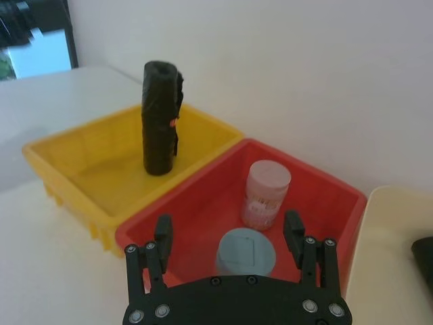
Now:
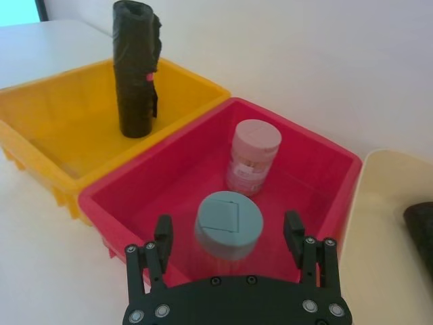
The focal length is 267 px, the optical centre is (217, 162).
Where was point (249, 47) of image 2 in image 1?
[260, 92]
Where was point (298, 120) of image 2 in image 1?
[306, 158]
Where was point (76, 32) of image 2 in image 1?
[104, 78]
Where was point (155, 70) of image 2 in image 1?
[178, 117]
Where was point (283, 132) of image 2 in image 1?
[293, 171]
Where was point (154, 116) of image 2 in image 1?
[175, 155]
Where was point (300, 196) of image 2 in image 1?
[310, 230]
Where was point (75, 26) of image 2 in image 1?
[103, 72]
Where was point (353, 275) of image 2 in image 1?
[363, 308]
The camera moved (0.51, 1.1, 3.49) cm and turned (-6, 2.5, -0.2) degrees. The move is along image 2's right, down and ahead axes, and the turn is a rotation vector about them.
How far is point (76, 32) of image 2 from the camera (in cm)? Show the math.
Match in image 1: (104, 78)
Lens distortion: small
Corrected for the turn = (104, 78) rotated by (6, -2.5, 0.2) degrees = (85, 44)
Disparity in y = 44 − 32 = 12 px
Pixels from centre = 44 − 162 = -118 px
Depth = (focal length × move down − pixels from centre × move ahead) / disparity = (267 × 1.1 − (-118) × 3.49) / 12 = (293.7 − (-411.82)) / 12 = 705.52 / 12 = 58.8 cm
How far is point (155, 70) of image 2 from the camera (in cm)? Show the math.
Match in image 1: (178, 117)
Lens distortion: small
Corrected for the turn = (178, 117) rotated by (6, -2.5, 0.2) degrees = (165, 87)
Disparity in y = 87 − 70 = 17 px
Pixels from centre = 87 − 162 = -75 px
Depth = (focal length × move down − pixels from centre × move ahead) / disparity = (267 × 1.1 − (-75) × 3.49) / 17 = (293.7 − (-261.75)) / 17 = 555.45 / 17 = 32.7 cm
